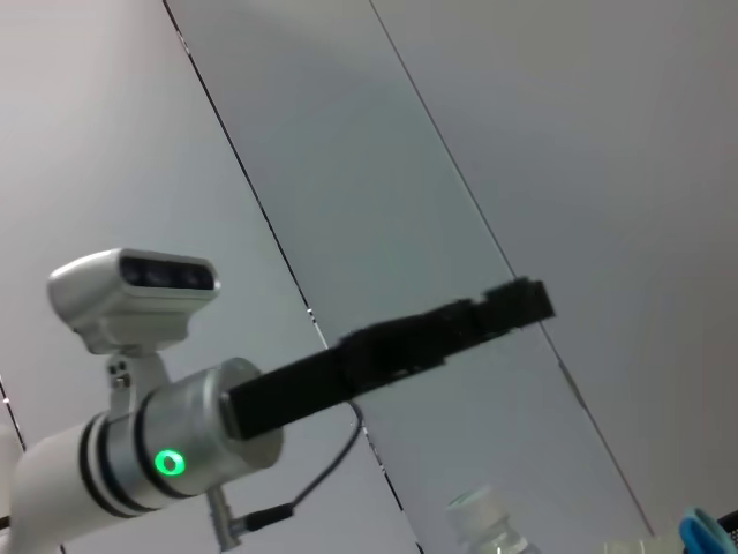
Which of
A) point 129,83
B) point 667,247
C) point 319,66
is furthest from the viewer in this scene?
point 129,83

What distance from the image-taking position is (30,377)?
0.823 meters

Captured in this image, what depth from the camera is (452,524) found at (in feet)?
1.292

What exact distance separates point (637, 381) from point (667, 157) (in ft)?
0.642

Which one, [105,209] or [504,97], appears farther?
[105,209]

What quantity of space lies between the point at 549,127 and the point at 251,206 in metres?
0.552

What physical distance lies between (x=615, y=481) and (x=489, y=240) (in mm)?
256

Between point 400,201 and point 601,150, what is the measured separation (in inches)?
10.43

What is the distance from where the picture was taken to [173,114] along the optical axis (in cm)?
103.9

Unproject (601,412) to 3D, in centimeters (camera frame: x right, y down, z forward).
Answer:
(20.7, 12.4, 64.8)

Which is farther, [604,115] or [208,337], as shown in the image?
[208,337]

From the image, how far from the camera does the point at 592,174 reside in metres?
0.584

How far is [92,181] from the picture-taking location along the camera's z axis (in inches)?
37.17

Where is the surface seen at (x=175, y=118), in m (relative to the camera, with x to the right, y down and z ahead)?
(-0.297, -0.237, 1.039)

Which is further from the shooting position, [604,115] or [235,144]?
[235,144]

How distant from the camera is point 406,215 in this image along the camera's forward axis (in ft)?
2.577

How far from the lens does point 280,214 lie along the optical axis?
100.8 cm

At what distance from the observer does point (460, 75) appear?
66.6cm

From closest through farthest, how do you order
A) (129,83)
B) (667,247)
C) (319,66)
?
(667,247) < (319,66) < (129,83)

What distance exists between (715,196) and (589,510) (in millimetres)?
343

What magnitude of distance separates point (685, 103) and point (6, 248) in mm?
768

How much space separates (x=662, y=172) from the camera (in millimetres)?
537

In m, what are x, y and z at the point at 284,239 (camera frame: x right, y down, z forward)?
(-0.135, -0.057, 1.019)
